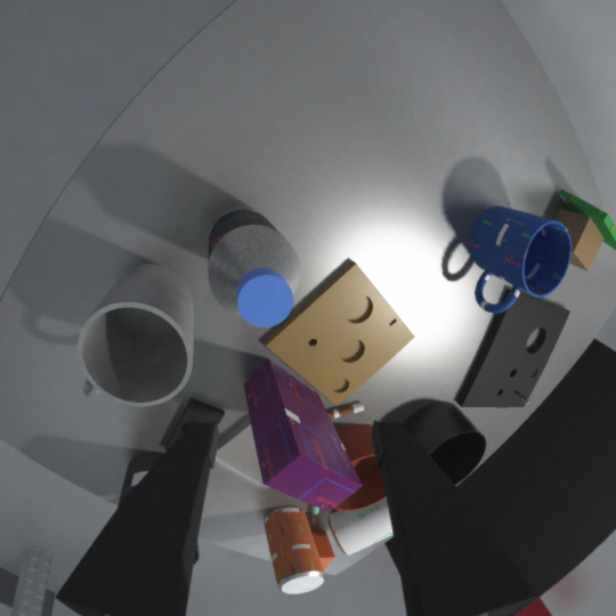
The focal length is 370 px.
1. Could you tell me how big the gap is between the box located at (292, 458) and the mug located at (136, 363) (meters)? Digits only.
0.087
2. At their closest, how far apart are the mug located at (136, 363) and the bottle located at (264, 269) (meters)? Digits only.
0.033
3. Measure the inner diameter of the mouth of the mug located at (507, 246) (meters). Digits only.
0.078
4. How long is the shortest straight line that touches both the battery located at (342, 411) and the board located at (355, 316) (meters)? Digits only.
0.009
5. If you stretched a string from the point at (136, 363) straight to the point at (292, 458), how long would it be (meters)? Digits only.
0.161
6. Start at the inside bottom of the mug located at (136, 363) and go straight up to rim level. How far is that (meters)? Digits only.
0.100
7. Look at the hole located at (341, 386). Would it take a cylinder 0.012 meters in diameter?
Yep
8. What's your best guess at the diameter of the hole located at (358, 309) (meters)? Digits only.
0.033
